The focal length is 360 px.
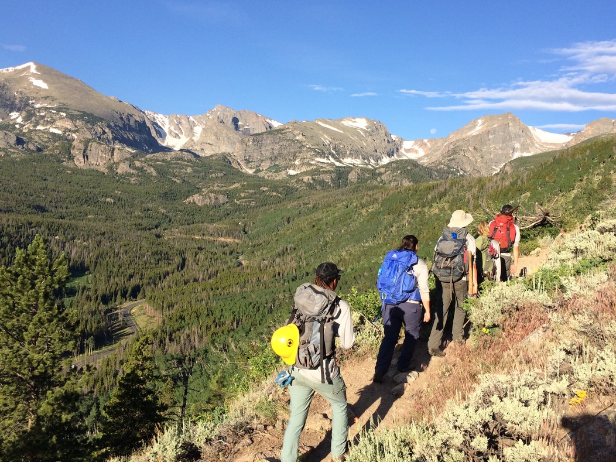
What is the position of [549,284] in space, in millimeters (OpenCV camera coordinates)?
(5720, 1265, 8431)

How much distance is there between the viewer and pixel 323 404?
7.26 meters

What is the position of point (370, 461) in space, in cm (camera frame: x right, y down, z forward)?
(72, 260, 411)

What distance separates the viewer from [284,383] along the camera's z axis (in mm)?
4834

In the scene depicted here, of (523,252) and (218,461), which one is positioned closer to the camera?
(218,461)

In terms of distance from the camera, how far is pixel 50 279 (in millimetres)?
21667

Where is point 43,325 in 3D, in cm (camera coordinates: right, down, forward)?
(-1444, 521, 2058)

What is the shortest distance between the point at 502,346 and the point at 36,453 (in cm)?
2296

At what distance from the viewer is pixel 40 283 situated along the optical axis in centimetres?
2121

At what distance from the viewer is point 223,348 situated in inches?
3163

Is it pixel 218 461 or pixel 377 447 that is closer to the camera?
pixel 377 447

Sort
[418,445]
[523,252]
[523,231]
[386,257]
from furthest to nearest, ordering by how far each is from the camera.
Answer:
[523,231]
[523,252]
[386,257]
[418,445]

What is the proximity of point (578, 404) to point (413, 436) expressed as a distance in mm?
1918

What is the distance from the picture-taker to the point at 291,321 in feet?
16.1

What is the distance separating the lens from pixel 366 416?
6.46 m

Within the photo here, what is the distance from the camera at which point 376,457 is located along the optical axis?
4.23m

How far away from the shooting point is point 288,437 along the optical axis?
4.67 metres

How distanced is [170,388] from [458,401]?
40.7m

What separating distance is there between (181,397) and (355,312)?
205 ft

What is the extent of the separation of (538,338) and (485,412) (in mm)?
2869

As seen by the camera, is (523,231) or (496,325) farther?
(523,231)

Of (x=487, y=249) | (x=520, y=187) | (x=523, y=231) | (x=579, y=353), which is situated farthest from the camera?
(x=520, y=187)

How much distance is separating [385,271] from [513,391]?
3.02m
